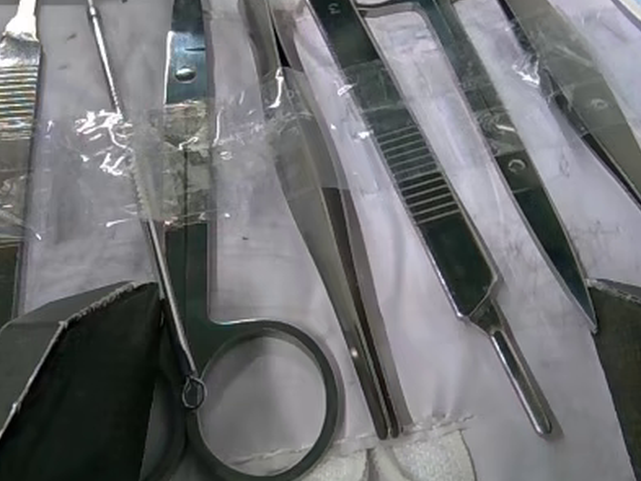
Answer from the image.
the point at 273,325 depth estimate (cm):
10.1
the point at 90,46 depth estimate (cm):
13.9
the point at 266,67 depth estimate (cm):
13.4
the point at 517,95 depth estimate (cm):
12.9
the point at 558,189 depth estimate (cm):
11.5
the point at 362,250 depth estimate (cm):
10.8
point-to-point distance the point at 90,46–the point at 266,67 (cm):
4.0
